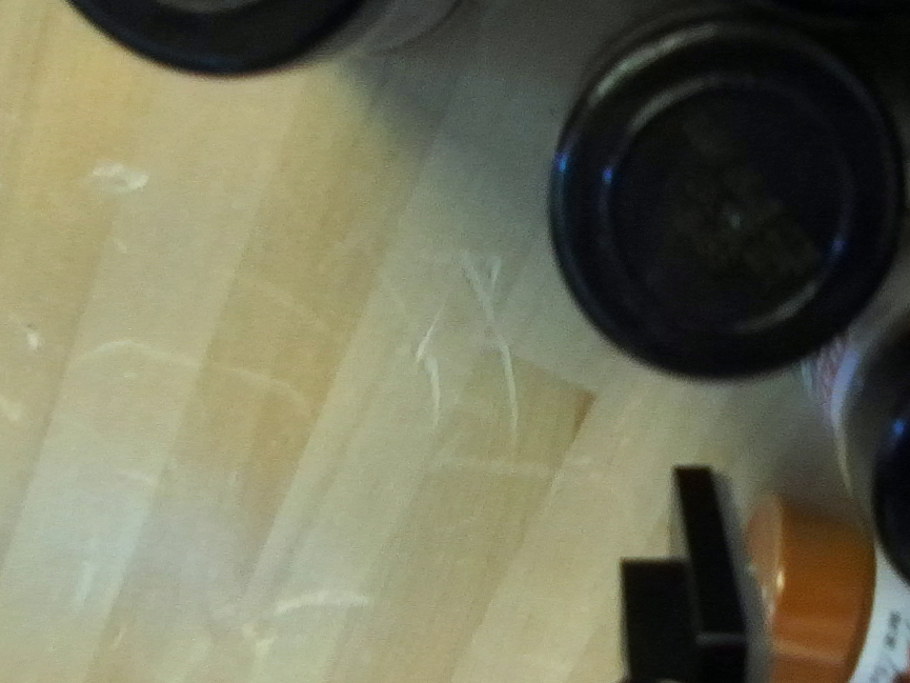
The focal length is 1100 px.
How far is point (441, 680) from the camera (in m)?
0.29
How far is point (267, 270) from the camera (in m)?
0.25
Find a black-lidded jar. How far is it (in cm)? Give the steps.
Location: (729, 195)
Edge pixels: (692, 376), (759, 21)
Size in pixels = √((759 − 692)² + (376 − 21)²) = 361 px
Physical size ≈ 4.2 cm
Distance = focal length × physical size / size in pixels = 1100 × 4.2 / 361 = 12.8 cm
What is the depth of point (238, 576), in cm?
27.6
